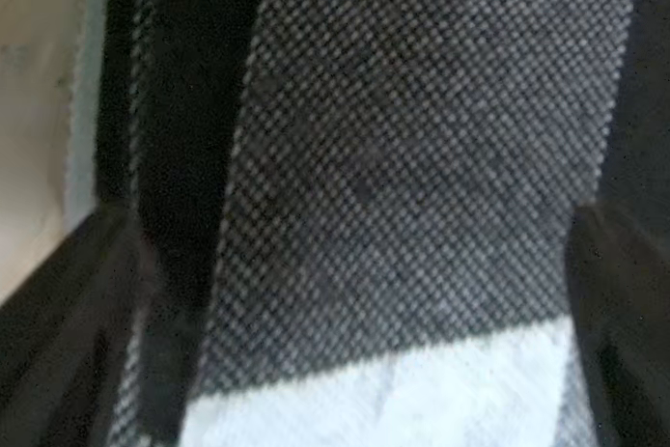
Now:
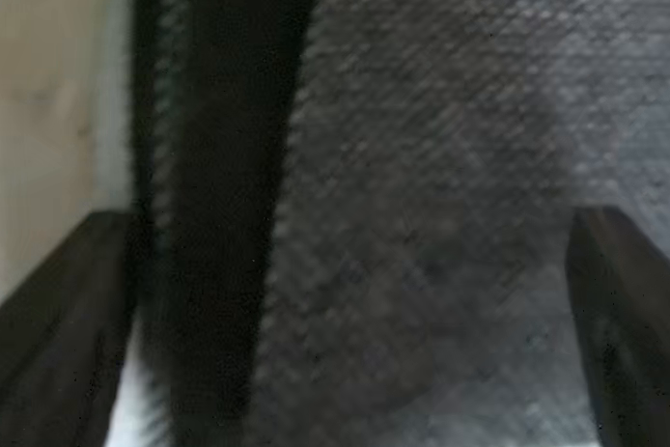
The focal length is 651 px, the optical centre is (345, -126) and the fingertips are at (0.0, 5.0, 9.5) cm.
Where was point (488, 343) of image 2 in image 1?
[406, 251]
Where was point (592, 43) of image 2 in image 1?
[491, 3]
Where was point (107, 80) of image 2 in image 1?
[85, 37]
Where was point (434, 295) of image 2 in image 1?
[363, 212]
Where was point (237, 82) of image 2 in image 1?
[198, 29]
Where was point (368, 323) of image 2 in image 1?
[308, 232]
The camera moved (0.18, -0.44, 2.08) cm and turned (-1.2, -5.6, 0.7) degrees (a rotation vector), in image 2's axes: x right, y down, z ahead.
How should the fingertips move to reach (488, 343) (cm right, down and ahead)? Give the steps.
Same point in image 1: (406, 251)
Lens distortion: small
Without the rotation = (406, 251) rotated by (1.2, 5.6, -0.7) degrees = (474, 237)
Parallax in y = 237 − 343 = -106 px
Pixels from centre = 237 − (-126) = 363 px
Depth = (focal length × move down − pixels from centre × move ahead) ÷ parallax = (651 × (-0.44) − 363 × 2.08) ÷ (-106) = (-286.44 − 755.04) ÷ (-106) = -1041.48 ÷ (-106) = 9.8 cm
Right of the camera ≈ 2.2 cm
Down from the camera ≈ 6.6 cm
Offset = (right, down, depth) − fingertips = (2.2, 6.6, 9.8) − (0.0, 5.0, 9.5) = (2.2, 1.6, 0.3) cm
Between the fingers? maybe
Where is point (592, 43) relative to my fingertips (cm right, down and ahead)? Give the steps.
Same point in image 1: (491, 3)
Lens distortion: small
Without the rotation = (491, 3) rotated by (1.2, 5.6, -0.7) degrees = (560, -10)
Parallax in y = -10 − 43 = -53 px
Pixels from centre = -10 − (-126) = 116 px
Depth = (focal length × move down − pixels from centre × move ahead) ÷ parallax = (651 × (-0.44) − 116 × 2.08) ÷ (-53) = (-286.44 − 241.28) ÷ (-53) = -527.72 ÷ (-53) = 10.0 cm
Right of the camera ≈ 3.8 cm
Down from the camera ≈ 2.4 cm
Offset = (right, down, depth) − fingertips = (3.8, 2.4, 10.0) − (0.0, 5.0, 9.5) = (3.8, -2.6, 0.5) cm
Between the fingers? no
